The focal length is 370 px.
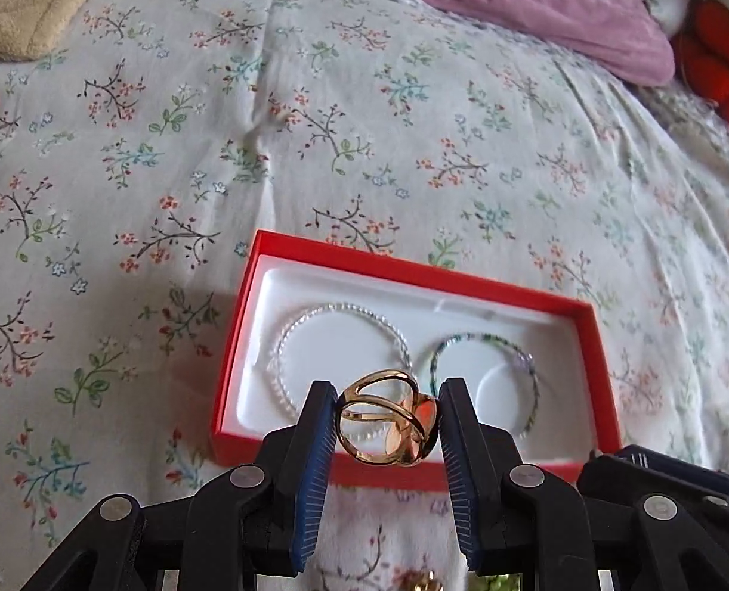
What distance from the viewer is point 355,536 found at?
0.589 ft

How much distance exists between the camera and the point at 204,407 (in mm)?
191

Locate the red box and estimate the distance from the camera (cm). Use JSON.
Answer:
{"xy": [410, 475], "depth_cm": 18.6}

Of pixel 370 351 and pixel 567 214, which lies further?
pixel 567 214

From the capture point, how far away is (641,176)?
14.79 inches

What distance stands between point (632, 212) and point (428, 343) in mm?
290

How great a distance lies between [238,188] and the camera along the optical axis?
0.854ft

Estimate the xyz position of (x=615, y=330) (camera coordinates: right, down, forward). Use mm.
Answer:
(186, 29, 286)

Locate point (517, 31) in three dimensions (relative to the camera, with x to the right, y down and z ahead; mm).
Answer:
(210, -368, 502)

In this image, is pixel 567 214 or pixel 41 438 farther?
pixel 567 214

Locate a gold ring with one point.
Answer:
(386, 417)

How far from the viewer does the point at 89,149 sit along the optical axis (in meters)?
0.249

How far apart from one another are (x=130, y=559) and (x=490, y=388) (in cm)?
17.8

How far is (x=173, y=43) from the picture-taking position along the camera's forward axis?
287 millimetres

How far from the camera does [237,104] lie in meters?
0.289

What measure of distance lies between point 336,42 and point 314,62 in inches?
1.37

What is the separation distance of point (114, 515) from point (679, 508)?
0.352ft

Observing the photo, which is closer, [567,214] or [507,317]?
[507,317]

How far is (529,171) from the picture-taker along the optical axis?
34.4cm
